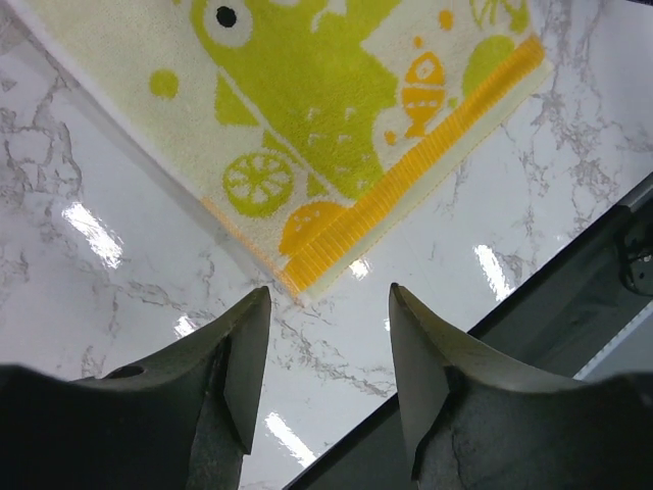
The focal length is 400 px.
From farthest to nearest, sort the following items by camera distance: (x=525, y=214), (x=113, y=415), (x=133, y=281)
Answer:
(x=525, y=214)
(x=133, y=281)
(x=113, y=415)

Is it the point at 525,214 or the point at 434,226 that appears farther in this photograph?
the point at 525,214

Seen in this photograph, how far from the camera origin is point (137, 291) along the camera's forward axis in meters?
0.21

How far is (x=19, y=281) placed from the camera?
0.628 feet

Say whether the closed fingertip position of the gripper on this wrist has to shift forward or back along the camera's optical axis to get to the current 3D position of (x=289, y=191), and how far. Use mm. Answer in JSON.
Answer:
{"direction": "forward", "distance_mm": 71}

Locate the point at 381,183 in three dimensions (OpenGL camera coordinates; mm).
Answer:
(29, 37, -236)

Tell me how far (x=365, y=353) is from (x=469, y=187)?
0.453 feet

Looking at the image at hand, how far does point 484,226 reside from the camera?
0.29 meters

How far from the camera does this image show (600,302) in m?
0.36

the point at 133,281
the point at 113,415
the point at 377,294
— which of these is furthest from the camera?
the point at 377,294

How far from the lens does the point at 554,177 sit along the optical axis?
31.1 centimetres

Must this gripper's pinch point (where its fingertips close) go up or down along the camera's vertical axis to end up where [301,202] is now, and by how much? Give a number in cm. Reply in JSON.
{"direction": "up", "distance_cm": 4.3}

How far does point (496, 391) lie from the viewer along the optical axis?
0.06 metres

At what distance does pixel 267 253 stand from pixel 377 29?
5.50 inches

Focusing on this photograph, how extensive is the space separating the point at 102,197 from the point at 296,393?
0.17 metres

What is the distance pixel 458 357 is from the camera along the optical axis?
83 millimetres

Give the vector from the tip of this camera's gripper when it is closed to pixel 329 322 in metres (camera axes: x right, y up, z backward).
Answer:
(-0.001, -0.031, -0.114)

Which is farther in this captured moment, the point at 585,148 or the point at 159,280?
the point at 585,148

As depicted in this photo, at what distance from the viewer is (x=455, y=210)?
28.2 cm

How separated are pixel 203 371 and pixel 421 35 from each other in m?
0.23

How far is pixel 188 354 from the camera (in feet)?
0.28

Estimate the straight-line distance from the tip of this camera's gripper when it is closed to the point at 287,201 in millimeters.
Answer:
87

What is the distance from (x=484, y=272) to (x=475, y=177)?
7.4cm

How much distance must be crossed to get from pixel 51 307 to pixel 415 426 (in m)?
0.19

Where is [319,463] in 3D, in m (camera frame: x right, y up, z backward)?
(-0.009, -0.157, -0.288)

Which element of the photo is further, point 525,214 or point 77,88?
point 525,214

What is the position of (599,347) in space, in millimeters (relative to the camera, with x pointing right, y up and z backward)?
(256, -97, -380)
